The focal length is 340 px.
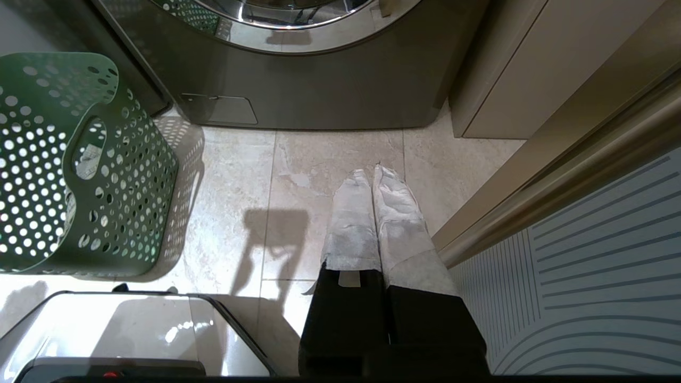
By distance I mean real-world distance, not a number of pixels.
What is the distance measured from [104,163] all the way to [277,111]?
0.394 m

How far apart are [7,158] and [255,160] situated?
0.502 metres

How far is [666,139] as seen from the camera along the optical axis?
0.450 ft

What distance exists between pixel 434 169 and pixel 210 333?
64.7 cm

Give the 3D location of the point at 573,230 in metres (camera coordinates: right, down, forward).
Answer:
(0.206, 0.034, 0.300)

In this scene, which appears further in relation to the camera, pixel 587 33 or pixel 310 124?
pixel 310 124

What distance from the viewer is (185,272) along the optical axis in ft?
2.660

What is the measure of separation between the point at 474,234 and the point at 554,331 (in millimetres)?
116

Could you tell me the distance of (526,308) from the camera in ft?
1.212

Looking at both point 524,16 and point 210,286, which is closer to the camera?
point 524,16

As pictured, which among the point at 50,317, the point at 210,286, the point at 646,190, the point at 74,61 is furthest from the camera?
the point at 210,286

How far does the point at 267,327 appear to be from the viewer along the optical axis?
76.2 centimetres

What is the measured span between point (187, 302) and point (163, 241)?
1.203 ft

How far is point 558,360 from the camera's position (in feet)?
1.014

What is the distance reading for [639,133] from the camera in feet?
0.475

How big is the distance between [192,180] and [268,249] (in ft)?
0.928

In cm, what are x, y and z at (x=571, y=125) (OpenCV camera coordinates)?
(19.3, -5.7, 28.6)

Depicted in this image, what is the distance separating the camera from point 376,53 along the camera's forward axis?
2.162 feet

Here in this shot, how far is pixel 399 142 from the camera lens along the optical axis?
0.927 metres

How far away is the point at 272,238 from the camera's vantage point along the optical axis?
840mm

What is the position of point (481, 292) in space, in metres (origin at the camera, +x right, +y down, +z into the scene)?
(0.205, 0.147, 0.499)

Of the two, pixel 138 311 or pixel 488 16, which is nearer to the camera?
pixel 138 311

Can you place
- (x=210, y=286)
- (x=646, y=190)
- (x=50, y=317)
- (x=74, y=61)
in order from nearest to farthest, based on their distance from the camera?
(x=646, y=190) → (x=50, y=317) → (x=74, y=61) → (x=210, y=286)
